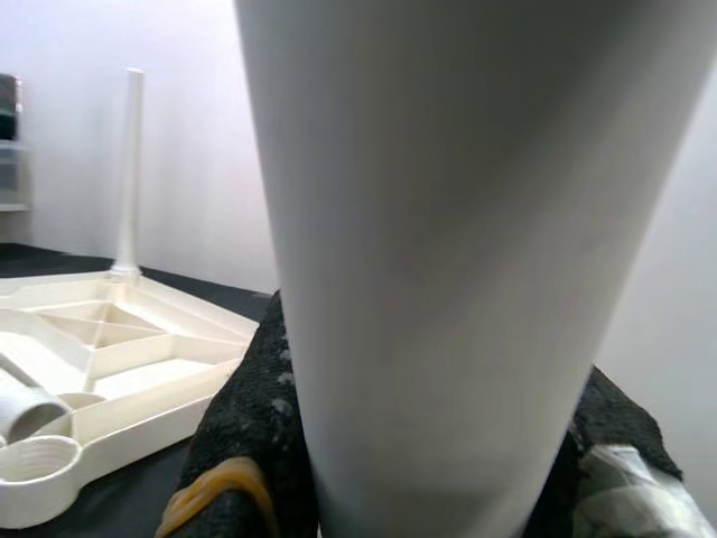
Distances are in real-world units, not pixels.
### distance the point at x=464, y=285 and the point at x=536, y=275
0.8 cm

### More than 10 cm between the camera and the point at x=588, y=304?
A: Yes
B: No
B

### For this image, is the point at x=464, y=285 less than 7 cm away from the camera?
A: Yes
B: No
A

### Length of the straight line joining the point at x=605, y=112 and the point at x=588, y=304?
A: 0.7 cm
B: 1.3 cm
C: 2.3 cm
D: 4.2 cm
C

### which one is more distant the point at x=72, y=322 or the point at x=254, y=362
A: the point at x=72, y=322
B: the point at x=254, y=362
A

